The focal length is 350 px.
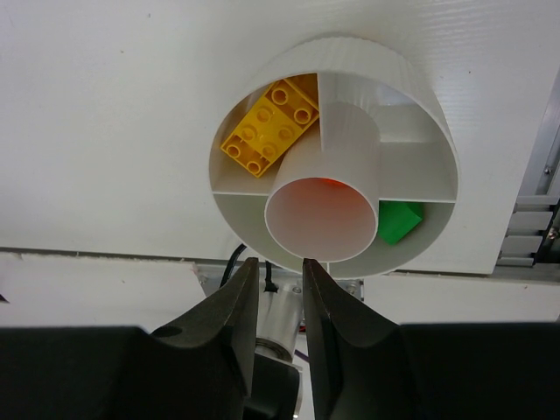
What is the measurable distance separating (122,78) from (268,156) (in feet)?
0.554

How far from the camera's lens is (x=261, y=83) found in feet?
0.561

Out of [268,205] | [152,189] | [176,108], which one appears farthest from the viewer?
[152,189]

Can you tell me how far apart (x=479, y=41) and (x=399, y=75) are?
0.300ft

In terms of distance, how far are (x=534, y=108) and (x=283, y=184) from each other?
0.634ft

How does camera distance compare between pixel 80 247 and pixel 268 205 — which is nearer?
pixel 268 205

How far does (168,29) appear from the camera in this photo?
10.05 inches

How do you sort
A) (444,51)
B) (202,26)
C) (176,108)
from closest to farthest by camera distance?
(444,51) → (202,26) → (176,108)

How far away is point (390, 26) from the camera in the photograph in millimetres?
224

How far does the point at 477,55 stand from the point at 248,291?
221 millimetres

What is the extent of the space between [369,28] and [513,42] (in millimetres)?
90

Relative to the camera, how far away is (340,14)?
22.6 cm

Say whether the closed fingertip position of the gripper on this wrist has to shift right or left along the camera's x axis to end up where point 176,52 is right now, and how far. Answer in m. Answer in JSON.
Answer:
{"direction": "left", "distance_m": 0.083}

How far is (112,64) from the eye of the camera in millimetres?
283

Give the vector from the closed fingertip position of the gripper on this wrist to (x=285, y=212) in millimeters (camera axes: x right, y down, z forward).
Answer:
(2, -23, 57)

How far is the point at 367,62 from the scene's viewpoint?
0.172m

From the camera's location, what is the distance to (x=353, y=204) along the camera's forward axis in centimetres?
21.5

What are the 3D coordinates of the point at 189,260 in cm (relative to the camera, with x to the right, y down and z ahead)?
(-12.2, 5.8, 43.2)

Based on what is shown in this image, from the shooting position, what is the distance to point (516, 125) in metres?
0.247

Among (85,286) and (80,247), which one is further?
(85,286)

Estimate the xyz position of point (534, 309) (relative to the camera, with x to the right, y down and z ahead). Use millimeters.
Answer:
(254, 97, 348)

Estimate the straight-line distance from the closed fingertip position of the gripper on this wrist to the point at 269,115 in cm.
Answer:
8.9

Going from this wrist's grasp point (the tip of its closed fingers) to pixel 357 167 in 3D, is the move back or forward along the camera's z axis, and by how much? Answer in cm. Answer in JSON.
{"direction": "forward", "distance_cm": 3.2}

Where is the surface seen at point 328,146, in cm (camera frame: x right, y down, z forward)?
(2.3, -3.7, 18.9)

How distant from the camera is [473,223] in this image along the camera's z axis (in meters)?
0.307

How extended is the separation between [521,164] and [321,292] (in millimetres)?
245

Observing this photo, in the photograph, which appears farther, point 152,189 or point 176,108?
point 152,189
